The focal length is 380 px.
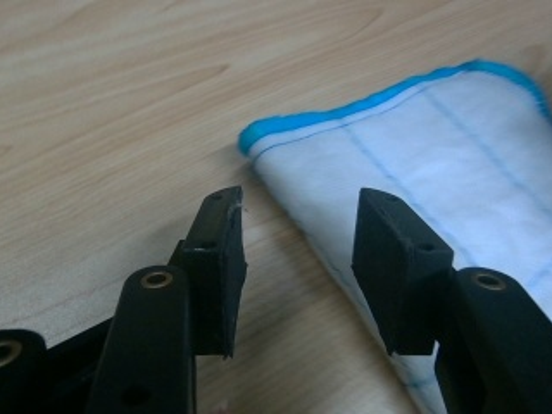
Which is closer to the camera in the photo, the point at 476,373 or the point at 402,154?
the point at 476,373

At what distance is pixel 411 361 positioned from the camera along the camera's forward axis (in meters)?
0.11

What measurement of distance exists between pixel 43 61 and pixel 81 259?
0.304 ft

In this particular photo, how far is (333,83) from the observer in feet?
0.56

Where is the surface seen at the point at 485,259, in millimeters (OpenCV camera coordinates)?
(71, 18, 128)

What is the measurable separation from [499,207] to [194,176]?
117mm

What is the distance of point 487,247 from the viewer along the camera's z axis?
0.443 feet

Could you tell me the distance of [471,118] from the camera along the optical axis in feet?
0.54

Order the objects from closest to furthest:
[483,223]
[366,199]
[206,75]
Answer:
[366,199], [483,223], [206,75]

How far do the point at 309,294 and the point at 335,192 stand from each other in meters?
0.03

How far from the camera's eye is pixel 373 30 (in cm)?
19.5

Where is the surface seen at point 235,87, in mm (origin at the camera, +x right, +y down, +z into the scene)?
(-18, -52, 161)

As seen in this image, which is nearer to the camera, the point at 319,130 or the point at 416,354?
the point at 416,354

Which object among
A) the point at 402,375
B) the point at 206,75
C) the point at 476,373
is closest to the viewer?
the point at 476,373

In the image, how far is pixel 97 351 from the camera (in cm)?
6.3

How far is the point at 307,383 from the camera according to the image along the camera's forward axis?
0.11 m

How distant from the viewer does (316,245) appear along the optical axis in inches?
4.94

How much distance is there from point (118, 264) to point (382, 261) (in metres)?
0.08

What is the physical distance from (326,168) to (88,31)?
0.415ft

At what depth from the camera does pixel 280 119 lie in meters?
0.14

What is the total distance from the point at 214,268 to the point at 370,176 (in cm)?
7.5

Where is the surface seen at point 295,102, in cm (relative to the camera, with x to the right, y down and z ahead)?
(0.8, -4.5, 16.2)

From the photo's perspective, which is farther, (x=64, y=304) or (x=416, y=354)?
(x=64, y=304)
